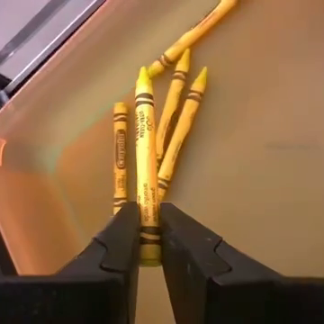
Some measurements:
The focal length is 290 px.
Looking down the gripper's axis, the fingertips are behind the orange tray at (301, 135) by 65 mm.
To center the yellow crayon at (144, 162) on the tool axis, the gripper moves 2 mm left and 19 mm up.
Relative to the gripper, the orange tray at (301, 135) is on the right.
